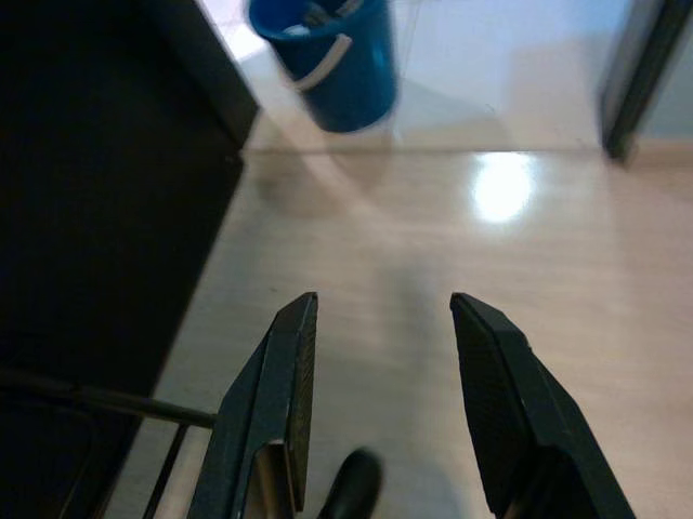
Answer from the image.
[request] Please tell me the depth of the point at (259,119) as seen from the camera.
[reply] 108.6 cm
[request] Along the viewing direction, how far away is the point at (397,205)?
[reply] 84.6 cm
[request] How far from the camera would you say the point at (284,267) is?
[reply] 85.6 cm
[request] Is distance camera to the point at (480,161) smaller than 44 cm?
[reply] no
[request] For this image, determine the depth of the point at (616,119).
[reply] 71.5 cm
